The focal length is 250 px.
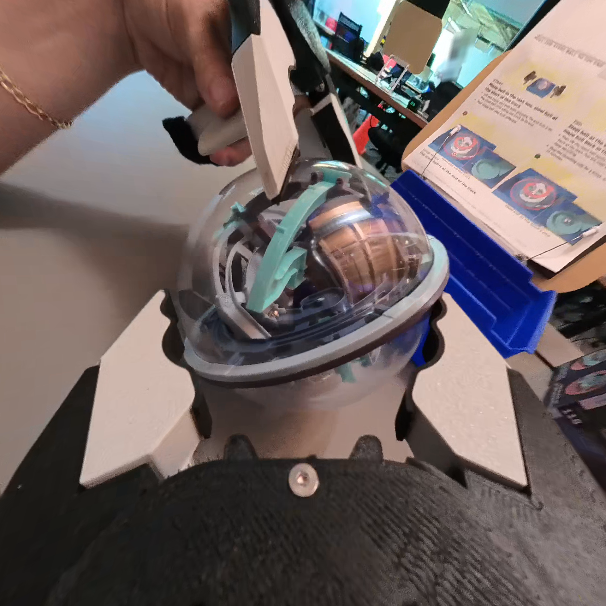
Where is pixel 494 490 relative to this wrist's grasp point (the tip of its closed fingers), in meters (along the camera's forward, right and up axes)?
(-0.101, 0.039, -0.053)

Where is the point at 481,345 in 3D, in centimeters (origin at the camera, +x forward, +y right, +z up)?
(8.8, 6.2, -1.5)

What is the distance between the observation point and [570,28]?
1.178 ft

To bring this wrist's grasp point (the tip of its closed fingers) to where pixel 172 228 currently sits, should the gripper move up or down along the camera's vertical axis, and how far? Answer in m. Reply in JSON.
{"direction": "up", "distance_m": 0.064}

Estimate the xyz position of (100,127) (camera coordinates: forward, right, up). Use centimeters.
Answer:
(31.8, -25.3, 22.0)

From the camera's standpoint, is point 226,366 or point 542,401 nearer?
point 226,366

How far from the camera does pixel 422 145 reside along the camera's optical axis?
43.0 centimetres

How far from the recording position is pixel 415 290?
0.105 m

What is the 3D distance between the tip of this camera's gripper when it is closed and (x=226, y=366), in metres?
0.069

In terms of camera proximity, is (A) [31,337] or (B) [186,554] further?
(A) [31,337]

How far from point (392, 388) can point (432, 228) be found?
28.9 cm

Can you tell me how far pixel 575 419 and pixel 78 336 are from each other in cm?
50.3

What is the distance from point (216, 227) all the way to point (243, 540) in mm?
128

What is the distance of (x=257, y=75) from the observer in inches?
3.98

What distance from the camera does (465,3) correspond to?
499.9 centimetres

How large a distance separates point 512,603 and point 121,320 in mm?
228

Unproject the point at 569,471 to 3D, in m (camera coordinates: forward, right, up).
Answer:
(0.055, 0.058, -0.036)

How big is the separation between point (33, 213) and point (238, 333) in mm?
238

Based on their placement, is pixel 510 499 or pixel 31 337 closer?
pixel 510 499

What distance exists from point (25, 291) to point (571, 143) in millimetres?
625

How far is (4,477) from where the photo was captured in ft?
0.406

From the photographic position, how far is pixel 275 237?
0.110 metres

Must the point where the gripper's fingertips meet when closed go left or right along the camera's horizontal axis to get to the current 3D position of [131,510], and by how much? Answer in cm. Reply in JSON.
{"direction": "left", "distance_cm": 3.1}

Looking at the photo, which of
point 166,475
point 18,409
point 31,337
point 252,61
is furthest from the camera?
point 31,337

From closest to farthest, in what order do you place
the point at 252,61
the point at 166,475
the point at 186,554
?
the point at 186,554
the point at 166,475
the point at 252,61

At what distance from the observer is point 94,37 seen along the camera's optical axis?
0.523 feet

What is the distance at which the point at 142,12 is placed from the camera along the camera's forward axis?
0.145 meters
